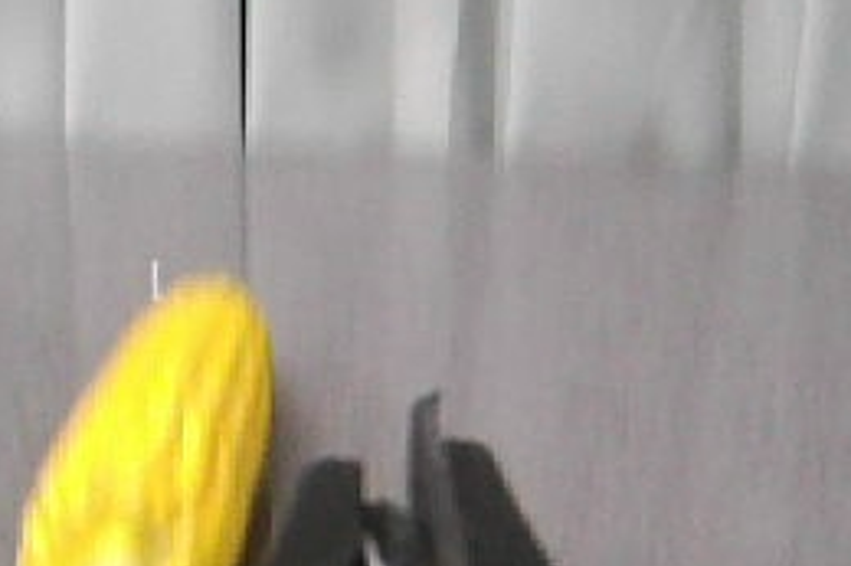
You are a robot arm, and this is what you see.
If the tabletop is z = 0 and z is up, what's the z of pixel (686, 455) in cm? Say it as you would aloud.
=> zero centimetres
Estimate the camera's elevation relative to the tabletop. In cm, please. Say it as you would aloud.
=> twenty-one centimetres
